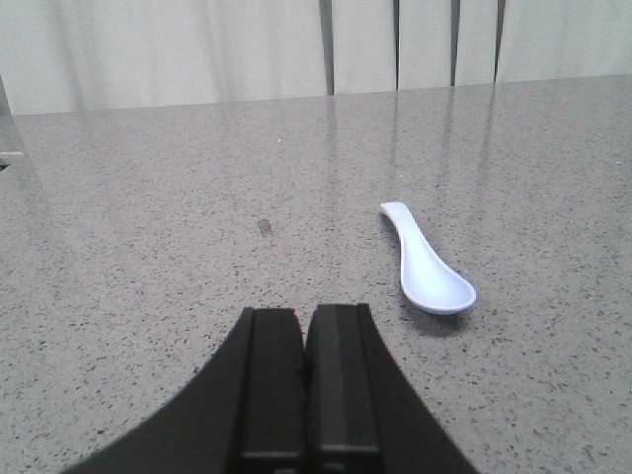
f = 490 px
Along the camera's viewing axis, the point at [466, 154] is 48.4 cm out.
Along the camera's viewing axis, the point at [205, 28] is 71.3 cm out.
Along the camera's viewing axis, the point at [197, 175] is 48.2 cm out.
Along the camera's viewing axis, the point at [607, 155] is 45.5 cm out.
